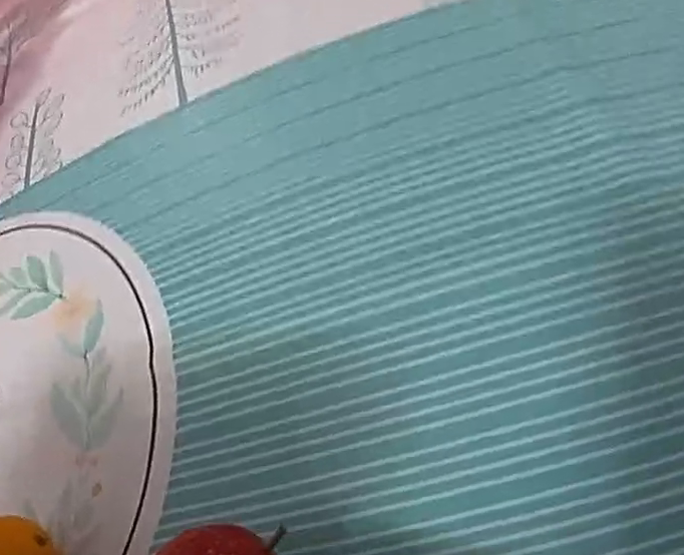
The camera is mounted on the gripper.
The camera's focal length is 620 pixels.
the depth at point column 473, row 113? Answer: 7.3 inches.
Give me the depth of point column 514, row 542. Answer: 4.8 inches.
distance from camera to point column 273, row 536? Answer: 5.4 inches.
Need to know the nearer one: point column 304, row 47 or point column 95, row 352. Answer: Point column 95, row 352.
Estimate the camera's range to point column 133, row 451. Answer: 6.3 inches.
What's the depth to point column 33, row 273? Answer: 8.4 inches.
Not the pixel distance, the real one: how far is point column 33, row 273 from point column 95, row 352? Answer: 2.2 inches.
